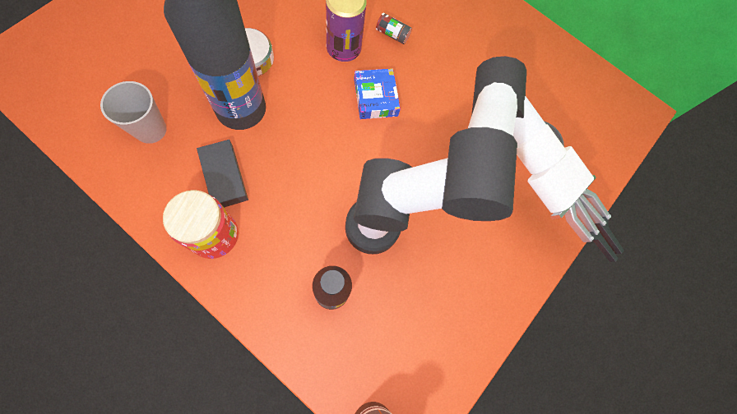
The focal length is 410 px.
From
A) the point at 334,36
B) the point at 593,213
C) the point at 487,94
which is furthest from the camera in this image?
the point at 334,36

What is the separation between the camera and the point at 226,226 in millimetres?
576

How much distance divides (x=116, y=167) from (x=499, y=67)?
61.1cm

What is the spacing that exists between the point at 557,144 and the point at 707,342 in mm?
1564

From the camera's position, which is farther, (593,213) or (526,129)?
(593,213)

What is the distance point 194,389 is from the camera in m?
1.348

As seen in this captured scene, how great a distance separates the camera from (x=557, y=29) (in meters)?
0.837

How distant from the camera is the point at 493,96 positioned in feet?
1.641

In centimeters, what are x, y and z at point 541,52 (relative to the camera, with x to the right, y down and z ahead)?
(34.6, -30.8, 81.6)

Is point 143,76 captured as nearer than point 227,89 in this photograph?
No

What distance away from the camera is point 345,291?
1.772 feet

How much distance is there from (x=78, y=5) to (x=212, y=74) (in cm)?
42.1

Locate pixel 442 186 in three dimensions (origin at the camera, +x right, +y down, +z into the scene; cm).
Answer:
(7.6, -2.1, 41.8)

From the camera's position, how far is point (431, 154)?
0.727 meters

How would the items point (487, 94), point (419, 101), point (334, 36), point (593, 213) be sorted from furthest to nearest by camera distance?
point (419, 101) > point (334, 36) > point (593, 213) > point (487, 94)

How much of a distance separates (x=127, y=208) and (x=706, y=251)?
80.41 inches

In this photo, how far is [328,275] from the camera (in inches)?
20.36

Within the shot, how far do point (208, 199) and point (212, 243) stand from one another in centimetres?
6.3

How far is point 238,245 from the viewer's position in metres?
0.649

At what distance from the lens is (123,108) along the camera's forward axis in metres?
0.652

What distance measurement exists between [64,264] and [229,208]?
1145 mm

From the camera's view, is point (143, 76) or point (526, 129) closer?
point (526, 129)

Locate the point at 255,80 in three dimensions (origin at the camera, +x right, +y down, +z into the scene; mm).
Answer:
(-174, -194, 628)
